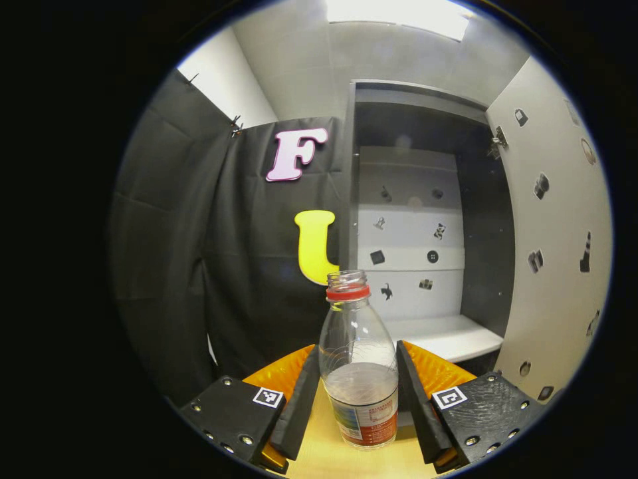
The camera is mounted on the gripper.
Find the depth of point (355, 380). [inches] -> 4.1
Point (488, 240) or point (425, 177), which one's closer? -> point (488, 240)
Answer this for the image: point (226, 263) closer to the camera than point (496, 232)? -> No
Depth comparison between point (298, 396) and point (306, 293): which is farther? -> point (306, 293)
